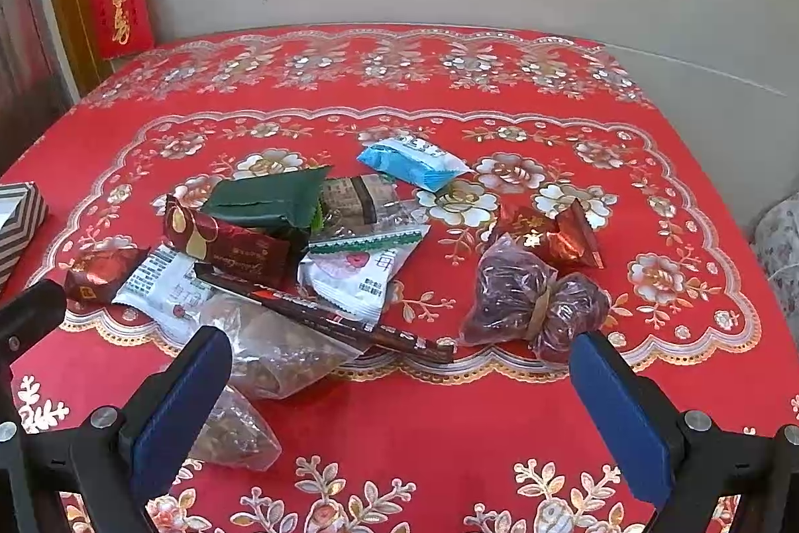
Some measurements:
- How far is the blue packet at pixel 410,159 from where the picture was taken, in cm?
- About 29.8 cm.
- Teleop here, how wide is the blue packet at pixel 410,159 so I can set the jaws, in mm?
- Probably around 35 mm.
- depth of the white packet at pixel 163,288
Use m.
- Roughly 0.210 m.
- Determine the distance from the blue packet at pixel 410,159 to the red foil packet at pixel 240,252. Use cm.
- ~13.9 cm
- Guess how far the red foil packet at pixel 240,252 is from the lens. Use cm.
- That's 22.6 cm.
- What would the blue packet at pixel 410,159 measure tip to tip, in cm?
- Around 7.1 cm long.
